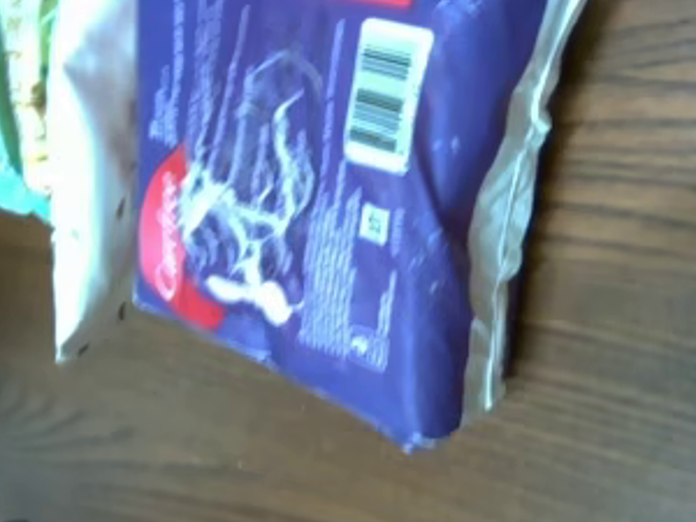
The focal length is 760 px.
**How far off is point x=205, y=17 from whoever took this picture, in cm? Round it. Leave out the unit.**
21

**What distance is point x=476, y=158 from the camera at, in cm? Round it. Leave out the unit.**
18

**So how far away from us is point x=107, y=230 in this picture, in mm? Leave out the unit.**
267

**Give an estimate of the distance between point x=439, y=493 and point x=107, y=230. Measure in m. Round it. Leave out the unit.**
0.15

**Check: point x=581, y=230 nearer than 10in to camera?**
yes

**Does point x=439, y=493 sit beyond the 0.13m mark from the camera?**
yes

